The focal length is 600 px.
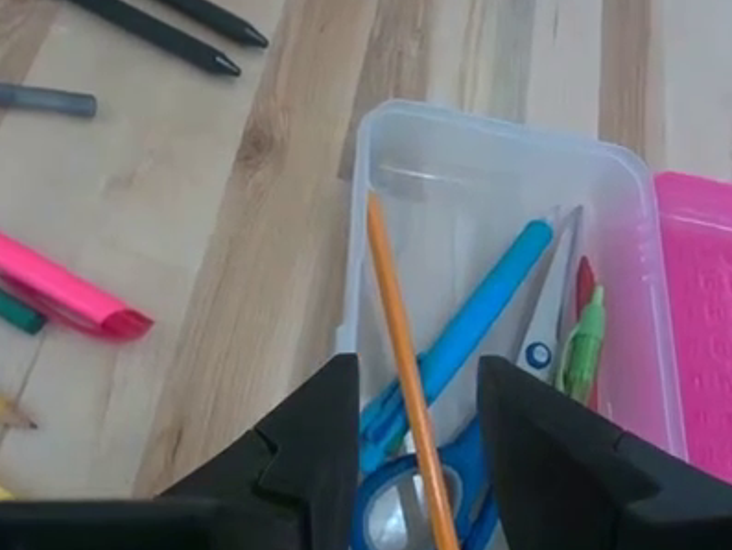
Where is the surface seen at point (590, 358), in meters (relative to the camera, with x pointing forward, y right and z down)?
(0.245, 0.092, 0.034)

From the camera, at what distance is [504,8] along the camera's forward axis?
0.328 metres

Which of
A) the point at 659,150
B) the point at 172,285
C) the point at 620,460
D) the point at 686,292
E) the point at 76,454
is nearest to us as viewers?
the point at 620,460

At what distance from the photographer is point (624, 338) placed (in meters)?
0.254

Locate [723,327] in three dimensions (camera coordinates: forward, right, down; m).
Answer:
(0.291, 0.175, 0.026)

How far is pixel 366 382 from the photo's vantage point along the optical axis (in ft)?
0.762

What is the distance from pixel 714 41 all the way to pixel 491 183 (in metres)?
0.216

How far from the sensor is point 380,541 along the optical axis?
0.695 feet

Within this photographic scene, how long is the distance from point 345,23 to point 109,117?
0.401 feet

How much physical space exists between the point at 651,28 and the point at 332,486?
380 mm

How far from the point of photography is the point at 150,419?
208mm

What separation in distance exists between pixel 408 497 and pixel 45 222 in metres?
0.168

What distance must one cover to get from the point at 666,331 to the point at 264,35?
0.216 m

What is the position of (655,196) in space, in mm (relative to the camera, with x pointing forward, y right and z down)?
(261, 126, -34)

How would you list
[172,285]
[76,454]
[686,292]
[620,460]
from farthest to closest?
[686,292] > [172,285] > [76,454] > [620,460]

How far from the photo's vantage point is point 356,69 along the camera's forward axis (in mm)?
285

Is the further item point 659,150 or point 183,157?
point 659,150

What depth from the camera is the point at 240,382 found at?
0.222 meters

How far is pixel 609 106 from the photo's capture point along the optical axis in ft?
1.073

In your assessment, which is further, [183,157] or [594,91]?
[594,91]

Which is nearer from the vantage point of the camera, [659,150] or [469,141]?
[469,141]

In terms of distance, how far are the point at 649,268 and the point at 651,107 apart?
0.133 metres

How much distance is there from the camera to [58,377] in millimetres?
204
